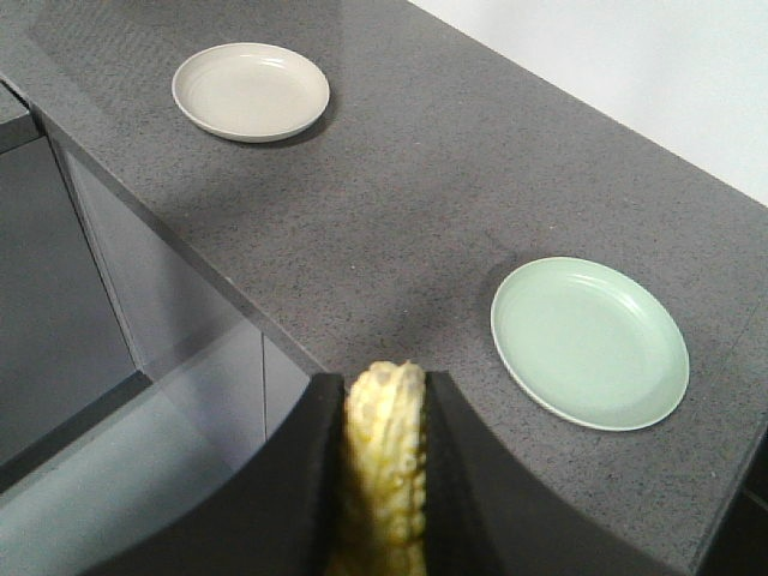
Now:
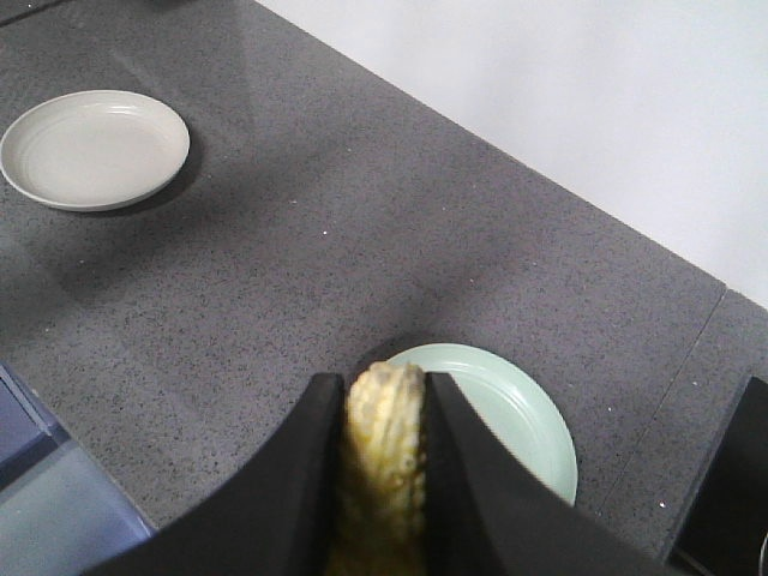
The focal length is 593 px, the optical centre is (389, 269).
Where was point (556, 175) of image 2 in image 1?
[646, 130]
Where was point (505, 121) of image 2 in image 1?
[601, 80]
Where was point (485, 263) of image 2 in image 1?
[589, 200]
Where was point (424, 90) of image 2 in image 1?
[523, 53]
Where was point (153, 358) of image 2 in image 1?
[319, 260]
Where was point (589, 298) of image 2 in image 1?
[683, 232]
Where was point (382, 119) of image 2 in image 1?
[486, 78]
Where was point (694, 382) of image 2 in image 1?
out of view
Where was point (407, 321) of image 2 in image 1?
[526, 242]
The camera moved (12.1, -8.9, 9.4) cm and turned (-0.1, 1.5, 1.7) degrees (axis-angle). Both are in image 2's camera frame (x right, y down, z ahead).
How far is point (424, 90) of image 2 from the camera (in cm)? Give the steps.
Same point in image 1: (523, 53)
Lens distortion: small
Corrected for the turn = (523, 53) rotated by (0.1, -1.5, -1.7) degrees = (500, 49)
Shift in x = 500 - 424 = 76 px
Pixels from centre = 500 - 389 = 111 px
Depth = (focal length * move right - pixels from centre * move ahead) / shift = (593 * 12.1 - 111 * 9.4) / 76 = (7175.3 - 1043.4) / 76 = 6131.9 / 76 = 80.7 cm
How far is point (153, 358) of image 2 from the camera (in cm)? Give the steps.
Same point in image 1: (319, 260)
Lens distortion: small
Corrected for the turn = (319, 260) rotated by (0.1, -1.5, -1.7) degrees = (303, 261)
Shift in x = 303 - 153 = 150 px
Pixels from centre = 303 - 389 = -86 px
Depth = (focal length * move right - pixels from centre * move ahead) / shift = (593 * 12.1 - (-86) * 9.4) / 150 = (7175.3 - (-808.4)) / 150 = 7983.7 / 150 = 53.2 cm
